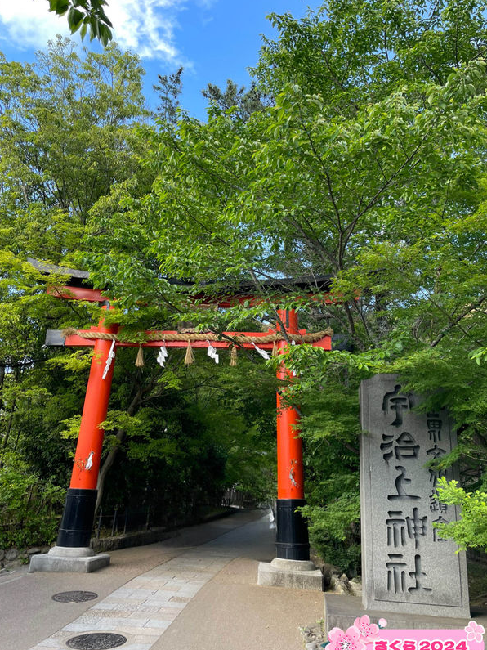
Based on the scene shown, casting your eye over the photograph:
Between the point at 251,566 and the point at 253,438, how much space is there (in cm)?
381

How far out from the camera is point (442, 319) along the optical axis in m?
6.17

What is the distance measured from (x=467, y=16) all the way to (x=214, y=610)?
11.8 meters

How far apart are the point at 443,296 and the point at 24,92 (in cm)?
1686

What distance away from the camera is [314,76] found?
959 cm

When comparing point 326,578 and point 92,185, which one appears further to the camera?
point 92,185

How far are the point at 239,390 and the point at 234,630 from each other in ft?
15.8

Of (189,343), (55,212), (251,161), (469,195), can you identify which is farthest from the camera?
(55,212)

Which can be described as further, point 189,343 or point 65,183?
point 65,183

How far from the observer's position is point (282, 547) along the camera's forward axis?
9.10 m

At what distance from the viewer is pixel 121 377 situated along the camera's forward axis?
42.5 feet

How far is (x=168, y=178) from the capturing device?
30.5 feet

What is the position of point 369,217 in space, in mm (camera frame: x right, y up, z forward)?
(2034, 1736, 6939)

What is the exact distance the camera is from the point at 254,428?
14.1 meters

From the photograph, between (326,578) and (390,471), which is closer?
(390,471)

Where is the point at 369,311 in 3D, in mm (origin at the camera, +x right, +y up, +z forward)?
(3475, 379, 11818)

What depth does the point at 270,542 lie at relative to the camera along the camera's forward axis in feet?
51.2

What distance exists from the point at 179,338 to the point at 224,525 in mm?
14718

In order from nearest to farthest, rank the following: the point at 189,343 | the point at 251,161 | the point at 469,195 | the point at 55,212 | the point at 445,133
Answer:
the point at 445,133
the point at 469,195
the point at 251,161
the point at 189,343
the point at 55,212

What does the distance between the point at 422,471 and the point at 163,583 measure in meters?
5.42

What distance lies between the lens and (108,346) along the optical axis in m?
10.6

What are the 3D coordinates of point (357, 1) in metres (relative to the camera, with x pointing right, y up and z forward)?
(2.45, 6.94, 9.30)

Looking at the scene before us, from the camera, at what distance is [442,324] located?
6608 millimetres
